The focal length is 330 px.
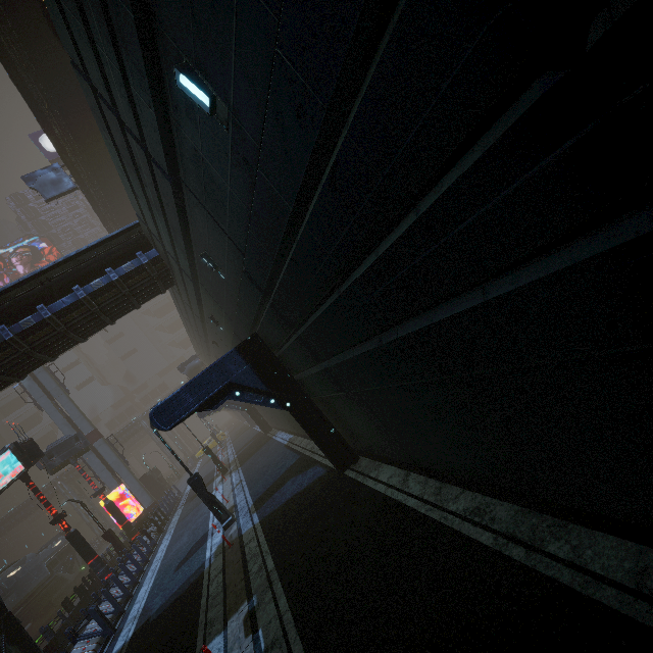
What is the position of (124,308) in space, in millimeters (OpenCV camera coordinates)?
(-9267, -821, 15016)

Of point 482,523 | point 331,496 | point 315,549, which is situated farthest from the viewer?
point 331,496

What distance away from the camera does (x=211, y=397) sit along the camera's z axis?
9031mm

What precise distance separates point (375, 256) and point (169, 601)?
1344 centimetres

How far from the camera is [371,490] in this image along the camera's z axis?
7.81 metres

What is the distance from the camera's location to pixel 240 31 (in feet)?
10.8

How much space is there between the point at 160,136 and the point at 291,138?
4.06 metres

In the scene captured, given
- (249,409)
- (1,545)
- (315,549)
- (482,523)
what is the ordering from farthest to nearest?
(1,545)
(249,409)
(315,549)
(482,523)

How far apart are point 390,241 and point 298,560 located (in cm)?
758

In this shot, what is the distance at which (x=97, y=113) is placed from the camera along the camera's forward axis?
8141 mm

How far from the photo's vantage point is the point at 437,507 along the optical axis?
5781mm

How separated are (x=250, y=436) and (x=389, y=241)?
32.9m

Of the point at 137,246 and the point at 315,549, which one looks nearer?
the point at 315,549

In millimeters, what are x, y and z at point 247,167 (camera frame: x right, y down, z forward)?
(-1166, -2339, 4812)

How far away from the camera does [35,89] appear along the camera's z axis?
17.5m

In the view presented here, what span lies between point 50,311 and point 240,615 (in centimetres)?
1228

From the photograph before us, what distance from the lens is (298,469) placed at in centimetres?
1302

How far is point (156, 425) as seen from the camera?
8.43m

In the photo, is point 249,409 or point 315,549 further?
point 249,409

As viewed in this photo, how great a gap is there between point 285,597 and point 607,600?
227 inches

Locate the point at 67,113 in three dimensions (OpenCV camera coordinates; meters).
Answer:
(-15.35, -12.62, 19.38)

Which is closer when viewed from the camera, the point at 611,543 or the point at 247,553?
the point at 611,543

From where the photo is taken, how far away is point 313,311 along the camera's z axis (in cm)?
625
